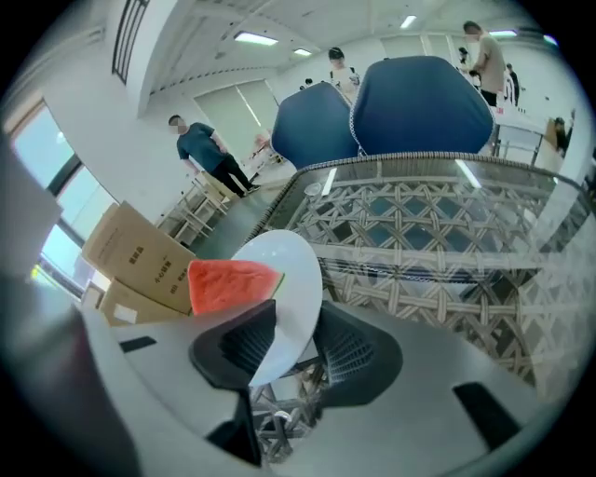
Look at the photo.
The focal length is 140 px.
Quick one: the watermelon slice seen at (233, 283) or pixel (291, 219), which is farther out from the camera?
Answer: pixel (291, 219)
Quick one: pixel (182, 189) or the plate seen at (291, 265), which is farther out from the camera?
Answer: pixel (182, 189)
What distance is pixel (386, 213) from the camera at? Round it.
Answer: 16 centimetres
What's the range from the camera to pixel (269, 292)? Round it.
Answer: 13 centimetres
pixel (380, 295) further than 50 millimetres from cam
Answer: yes
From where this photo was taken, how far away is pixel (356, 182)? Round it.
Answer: 21 centimetres
